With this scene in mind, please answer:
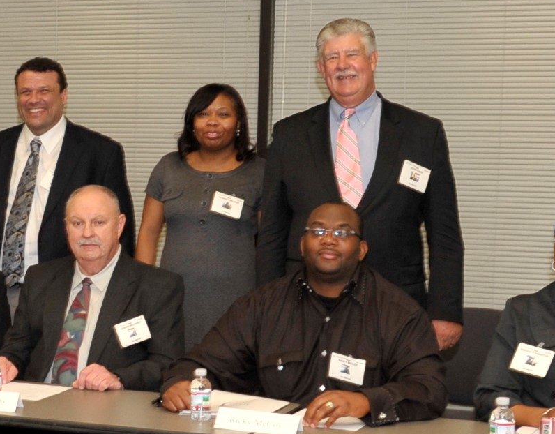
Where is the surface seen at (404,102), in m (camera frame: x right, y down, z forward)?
(0.55, -0.50, 5.39)

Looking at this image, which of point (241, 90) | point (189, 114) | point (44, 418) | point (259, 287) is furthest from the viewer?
point (241, 90)

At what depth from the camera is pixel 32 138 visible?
5.02m

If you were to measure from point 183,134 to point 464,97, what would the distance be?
4.30 ft

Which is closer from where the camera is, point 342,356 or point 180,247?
point 342,356

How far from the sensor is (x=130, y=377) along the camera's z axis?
4.04 meters

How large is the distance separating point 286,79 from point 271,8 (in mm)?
324

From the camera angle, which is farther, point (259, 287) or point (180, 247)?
point (180, 247)

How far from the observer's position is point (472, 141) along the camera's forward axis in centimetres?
535

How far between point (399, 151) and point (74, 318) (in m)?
1.27

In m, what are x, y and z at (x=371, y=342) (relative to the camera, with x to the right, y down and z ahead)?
(0.29, 0.39, 3.77)

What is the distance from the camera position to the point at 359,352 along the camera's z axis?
3.76 m

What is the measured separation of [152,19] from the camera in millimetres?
5826

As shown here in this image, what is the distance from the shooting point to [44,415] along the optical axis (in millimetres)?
3388

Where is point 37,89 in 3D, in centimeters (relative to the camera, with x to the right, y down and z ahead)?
(-95, -50, 493)

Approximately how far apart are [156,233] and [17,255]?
1.86 ft

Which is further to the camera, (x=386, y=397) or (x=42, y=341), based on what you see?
(x=42, y=341)

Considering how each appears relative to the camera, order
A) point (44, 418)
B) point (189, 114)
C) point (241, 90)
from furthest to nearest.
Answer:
point (241, 90), point (189, 114), point (44, 418)

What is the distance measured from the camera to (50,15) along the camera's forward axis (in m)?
6.01

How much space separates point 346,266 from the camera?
3.77m

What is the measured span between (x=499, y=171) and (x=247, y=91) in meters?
1.20

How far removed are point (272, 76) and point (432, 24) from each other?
0.76 metres

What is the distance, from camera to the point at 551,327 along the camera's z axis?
3594mm
